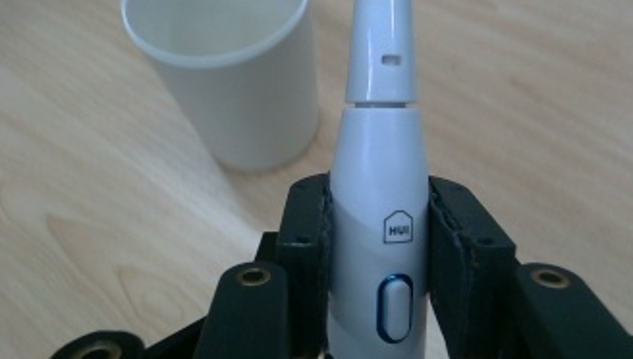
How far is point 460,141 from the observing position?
0.240 meters

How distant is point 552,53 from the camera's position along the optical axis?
263 mm

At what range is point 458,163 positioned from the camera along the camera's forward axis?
23.4cm

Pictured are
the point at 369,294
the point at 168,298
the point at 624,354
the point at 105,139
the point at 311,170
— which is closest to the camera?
the point at 624,354

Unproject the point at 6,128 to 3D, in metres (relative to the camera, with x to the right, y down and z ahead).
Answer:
(-0.193, -0.032, 0.272)

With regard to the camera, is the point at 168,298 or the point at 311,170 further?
the point at 311,170

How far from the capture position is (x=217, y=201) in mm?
237

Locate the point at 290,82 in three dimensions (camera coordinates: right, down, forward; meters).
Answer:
(-0.011, -0.043, 0.186)

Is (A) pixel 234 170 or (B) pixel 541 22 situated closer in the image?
(A) pixel 234 170

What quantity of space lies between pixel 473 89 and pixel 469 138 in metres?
0.036

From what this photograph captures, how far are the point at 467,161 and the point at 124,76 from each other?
22.6 centimetres

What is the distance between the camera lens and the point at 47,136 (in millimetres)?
267

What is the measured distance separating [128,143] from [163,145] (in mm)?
22

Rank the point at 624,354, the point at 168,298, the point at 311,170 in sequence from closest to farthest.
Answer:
the point at 624,354
the point at 168,298
the point at 311,170

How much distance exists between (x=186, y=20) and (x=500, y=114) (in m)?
0.181

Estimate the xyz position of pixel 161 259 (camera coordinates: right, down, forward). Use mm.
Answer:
(-81, 42, 224)

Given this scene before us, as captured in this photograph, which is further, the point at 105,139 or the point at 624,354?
the point at 105,139

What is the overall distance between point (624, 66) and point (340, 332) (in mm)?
271

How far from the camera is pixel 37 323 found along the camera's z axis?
0.706 feet

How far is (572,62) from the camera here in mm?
259

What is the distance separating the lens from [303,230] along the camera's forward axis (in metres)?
0.076

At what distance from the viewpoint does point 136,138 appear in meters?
0.260

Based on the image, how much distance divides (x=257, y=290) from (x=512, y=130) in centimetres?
21.9
